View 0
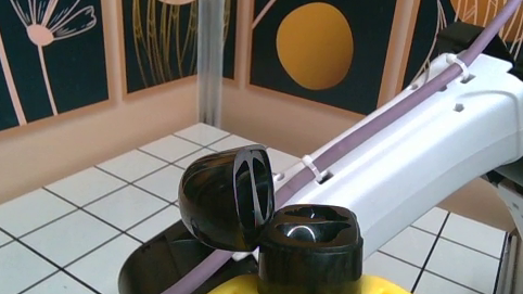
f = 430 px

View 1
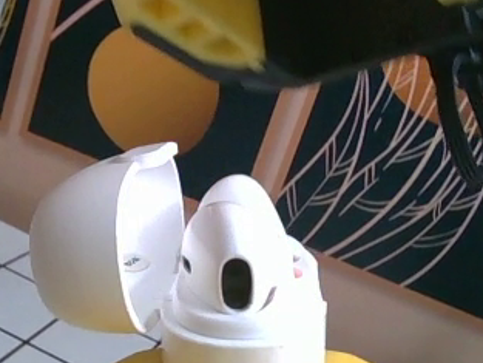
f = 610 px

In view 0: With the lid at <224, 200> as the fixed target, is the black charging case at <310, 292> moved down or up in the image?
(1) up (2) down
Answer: 1
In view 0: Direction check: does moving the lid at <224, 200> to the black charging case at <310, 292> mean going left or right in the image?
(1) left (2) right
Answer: 2
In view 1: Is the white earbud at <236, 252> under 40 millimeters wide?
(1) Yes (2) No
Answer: 1
